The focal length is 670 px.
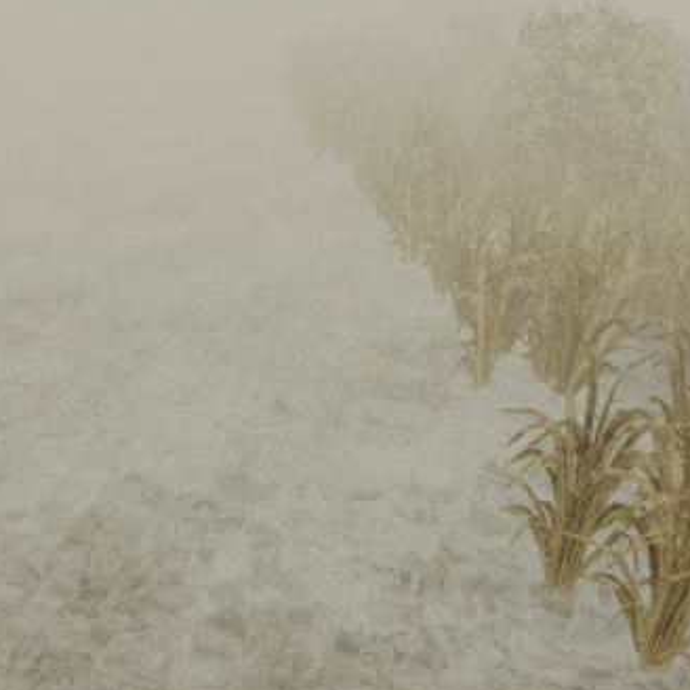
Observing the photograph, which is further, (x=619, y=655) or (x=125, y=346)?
(x=125, y=346)

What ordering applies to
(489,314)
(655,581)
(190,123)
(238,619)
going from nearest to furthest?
(655,581), (238,619), (489,314), (190,123)

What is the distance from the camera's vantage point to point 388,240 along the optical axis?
470 inches

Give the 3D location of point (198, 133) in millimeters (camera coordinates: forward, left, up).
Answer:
(19831, 4442, 6346)

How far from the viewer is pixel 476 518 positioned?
585 cm

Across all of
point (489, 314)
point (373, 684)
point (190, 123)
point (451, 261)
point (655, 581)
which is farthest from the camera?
point (190, 123)

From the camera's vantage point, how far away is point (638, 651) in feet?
15.2

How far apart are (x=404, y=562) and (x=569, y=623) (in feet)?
3.91

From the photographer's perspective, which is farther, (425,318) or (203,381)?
(425,318)

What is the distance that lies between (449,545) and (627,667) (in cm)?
143

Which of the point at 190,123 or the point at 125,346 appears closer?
the point at 125,346

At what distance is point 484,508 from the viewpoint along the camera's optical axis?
5970 mm

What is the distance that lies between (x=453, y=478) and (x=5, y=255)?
820 cm

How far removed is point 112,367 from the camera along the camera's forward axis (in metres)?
7.58

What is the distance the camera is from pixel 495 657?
4664 mm

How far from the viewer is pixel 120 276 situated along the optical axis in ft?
32.7

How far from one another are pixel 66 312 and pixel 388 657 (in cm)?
637

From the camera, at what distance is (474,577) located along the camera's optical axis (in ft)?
17.3

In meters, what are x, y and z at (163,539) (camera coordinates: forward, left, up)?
(5.28, 1.48, -1.57)

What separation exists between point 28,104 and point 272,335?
21159mm

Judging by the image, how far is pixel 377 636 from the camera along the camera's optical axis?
4711 mm

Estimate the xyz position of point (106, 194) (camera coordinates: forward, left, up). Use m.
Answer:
(13.81, 5.11, 3.21)
